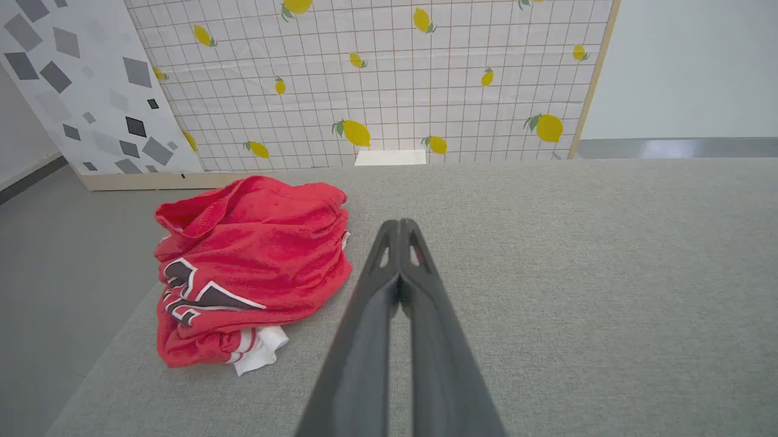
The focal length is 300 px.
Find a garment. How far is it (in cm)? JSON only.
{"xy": [255, 266], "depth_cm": 21.2}
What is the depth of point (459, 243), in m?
0.30
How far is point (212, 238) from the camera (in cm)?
21.7
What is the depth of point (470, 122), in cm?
90.2
